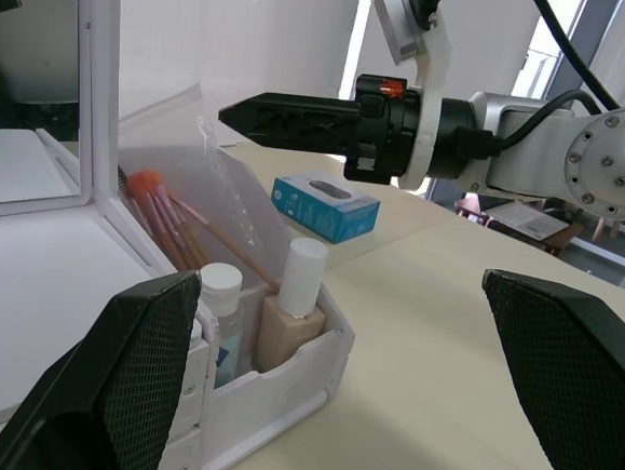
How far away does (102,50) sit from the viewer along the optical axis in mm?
203

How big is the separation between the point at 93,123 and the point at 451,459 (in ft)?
0.99

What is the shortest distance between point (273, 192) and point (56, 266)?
0.39 metres

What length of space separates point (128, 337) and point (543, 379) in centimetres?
7.3

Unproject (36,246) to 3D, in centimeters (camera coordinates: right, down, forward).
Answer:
(-13.8, 0.6, 20.6)

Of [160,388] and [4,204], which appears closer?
[160,388]

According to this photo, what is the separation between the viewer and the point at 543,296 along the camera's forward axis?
80 millimetres

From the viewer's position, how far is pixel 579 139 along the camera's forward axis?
225mm

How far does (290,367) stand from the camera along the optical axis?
0.26 metres

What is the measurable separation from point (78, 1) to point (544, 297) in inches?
8.72

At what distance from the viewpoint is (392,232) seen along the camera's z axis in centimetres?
59.9

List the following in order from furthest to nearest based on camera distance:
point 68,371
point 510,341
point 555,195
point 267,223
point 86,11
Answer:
point 267,223 > point 555,195 > point 86,11 > point 510,341 > point 68,371

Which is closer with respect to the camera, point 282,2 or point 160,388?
point 160,388

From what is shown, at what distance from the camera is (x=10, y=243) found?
203 millimetres

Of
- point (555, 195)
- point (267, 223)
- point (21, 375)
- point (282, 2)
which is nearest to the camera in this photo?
point (21, 375)

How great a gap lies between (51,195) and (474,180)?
246 millimetres

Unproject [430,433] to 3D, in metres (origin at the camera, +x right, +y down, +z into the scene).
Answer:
(0.083, 0.140, 0.298)

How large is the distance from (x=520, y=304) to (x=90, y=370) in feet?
0.26

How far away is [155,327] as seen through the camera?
0.07 meters

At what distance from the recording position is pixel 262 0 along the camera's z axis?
0.79 m

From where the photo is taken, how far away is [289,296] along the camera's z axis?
0.26m

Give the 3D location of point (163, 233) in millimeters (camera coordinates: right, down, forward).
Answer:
(-104, -1, 291)
